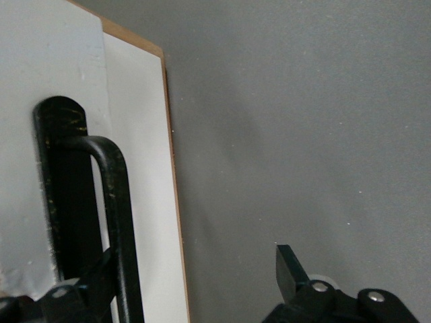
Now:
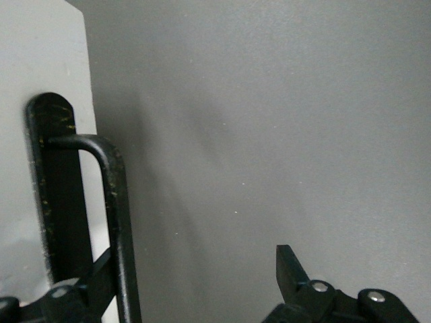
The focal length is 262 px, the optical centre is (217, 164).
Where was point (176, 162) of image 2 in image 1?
[281, 166]
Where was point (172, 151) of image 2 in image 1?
[277, 154]
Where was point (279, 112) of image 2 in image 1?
[415, 111]
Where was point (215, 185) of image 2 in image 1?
[325, 193]
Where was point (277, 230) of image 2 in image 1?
[402, 250]
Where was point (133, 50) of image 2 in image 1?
[239, 44]
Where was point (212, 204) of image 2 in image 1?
[320, 215]
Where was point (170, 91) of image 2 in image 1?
[278, 87]
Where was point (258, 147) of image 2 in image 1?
[384, 151]
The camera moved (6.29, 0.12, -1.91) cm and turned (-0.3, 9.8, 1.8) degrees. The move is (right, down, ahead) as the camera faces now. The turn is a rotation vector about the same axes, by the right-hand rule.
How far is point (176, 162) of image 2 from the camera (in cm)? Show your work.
Same point in image 1: (281, 166)
Lens distortion: small
With the camera's turn undone = (281, 166) rotated by (0.3, -9.8, -1.8) degrees = (235, 163)
Shift in x = 235 − 176 = 59 px
Pixels from centre = 235 − 217 = 18 px
Depth = (focal length × move right − pixels from centre × move ahead) ÷ shift = (262 × 6.29 − 18 × (-1.91)) ÷ 59 = (1647.98 − (-34.38)) ÷ 59 = 1682.36 ÷ 59 = 28.5 cm
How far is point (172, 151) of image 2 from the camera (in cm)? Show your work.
Same point in image 1: (277, 154)
Lens distortion: small
With the camera's turn undone = (277, 154) rotated by (0.3, -9.8, -1.8) degrees = (231, 152)
Shift in x = 231 − 172 = 59 px
Pixels from centre = 231 − 217 = 14 px
Depth = (focal length × move right − pixels from centre × move ahead) ÷ shift = (262 × 6.29 − 14 × (-1.91)) ÷ 59 = (1647.98 − (-26.74)) ÷ 59 = 1674.72 ÷ 59 = 28.4 cm
